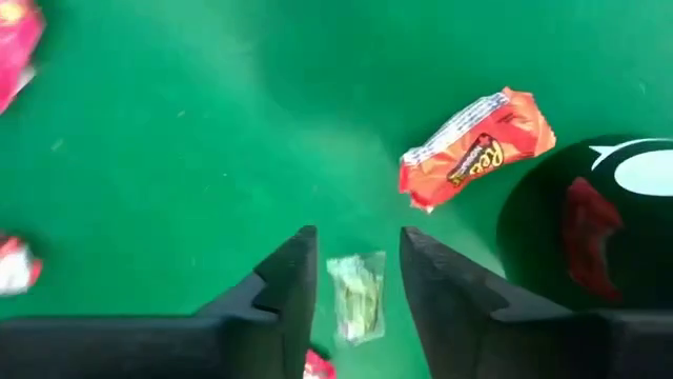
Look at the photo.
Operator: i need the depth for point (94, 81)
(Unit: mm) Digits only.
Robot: 185
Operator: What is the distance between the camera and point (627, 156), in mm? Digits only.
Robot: 149
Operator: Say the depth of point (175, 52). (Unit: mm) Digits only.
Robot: 176
